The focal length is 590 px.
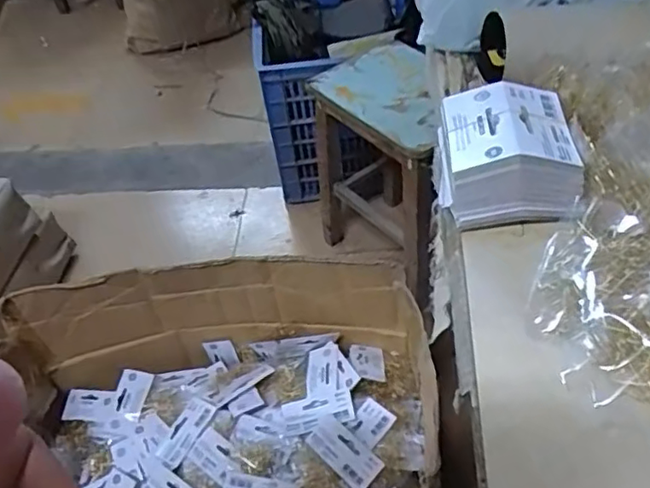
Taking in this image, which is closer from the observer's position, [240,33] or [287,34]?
[287,34]

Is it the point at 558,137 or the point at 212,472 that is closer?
the point at 558,137

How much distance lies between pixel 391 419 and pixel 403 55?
2.323 ft

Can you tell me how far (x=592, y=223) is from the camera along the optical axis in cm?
43.2

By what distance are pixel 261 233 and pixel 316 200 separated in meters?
0.171

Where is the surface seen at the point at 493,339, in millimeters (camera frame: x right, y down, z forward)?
(116, 66, 410)

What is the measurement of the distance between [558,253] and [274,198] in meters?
1.254

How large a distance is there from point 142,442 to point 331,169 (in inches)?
27.55

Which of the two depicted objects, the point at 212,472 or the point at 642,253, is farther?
the point at 212,472

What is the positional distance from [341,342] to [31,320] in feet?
1.536

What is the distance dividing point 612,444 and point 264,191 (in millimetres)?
1405

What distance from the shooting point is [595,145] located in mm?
460

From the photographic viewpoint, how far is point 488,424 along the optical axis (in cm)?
37.1

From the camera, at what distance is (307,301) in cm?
91.3

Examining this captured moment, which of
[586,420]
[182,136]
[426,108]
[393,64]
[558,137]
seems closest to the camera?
[586,420]

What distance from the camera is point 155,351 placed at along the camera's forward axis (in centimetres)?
98.5

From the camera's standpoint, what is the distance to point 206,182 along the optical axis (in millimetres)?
1819

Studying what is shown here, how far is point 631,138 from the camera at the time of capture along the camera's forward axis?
0.463 meters

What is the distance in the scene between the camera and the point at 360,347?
3.137 ft

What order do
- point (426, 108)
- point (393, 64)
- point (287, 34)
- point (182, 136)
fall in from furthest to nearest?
point (182, 136)
point (287, 34)
point (393, 64)
point (426, 108)

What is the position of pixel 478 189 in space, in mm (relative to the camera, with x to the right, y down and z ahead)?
(119, -42, 459)

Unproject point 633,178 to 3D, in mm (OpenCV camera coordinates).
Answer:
(227, -48, 437)

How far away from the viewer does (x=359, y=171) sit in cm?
146.1
